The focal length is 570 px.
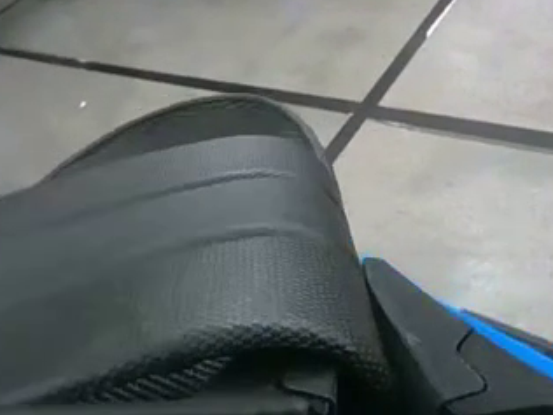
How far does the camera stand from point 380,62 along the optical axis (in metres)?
2.347

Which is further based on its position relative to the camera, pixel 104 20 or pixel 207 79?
pixel 104 20

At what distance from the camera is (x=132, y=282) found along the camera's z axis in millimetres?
87

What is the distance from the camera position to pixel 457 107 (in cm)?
201.7

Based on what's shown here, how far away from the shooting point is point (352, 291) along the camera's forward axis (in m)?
0.086

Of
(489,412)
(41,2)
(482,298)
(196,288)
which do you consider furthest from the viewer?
(41,2)

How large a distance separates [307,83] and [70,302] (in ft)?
7.946

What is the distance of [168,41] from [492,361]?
3.296 meters

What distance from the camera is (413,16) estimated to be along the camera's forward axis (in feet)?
8.132

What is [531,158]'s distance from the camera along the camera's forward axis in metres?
1.753

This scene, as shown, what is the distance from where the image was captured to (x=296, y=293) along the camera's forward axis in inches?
3.09

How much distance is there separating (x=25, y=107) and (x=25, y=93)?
0.170 metres

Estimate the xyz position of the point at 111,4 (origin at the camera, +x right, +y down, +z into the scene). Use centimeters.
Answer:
(-110.1, -135.9, 381.7)

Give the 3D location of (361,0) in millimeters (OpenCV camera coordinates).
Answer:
(412, -1001, 2707)

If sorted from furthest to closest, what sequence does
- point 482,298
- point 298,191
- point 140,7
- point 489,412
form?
point 140,7, point 482,298, point 298,191, point 489,412

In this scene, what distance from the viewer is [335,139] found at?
2.142 m

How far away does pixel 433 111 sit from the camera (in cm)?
204.9

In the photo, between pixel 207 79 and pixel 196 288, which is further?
pixel 207 79

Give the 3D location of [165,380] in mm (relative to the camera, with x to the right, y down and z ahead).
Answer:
(-14, 21, 72)

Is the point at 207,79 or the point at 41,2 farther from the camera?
the point at 41,2

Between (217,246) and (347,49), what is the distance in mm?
2521

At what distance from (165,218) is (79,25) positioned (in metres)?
4.070
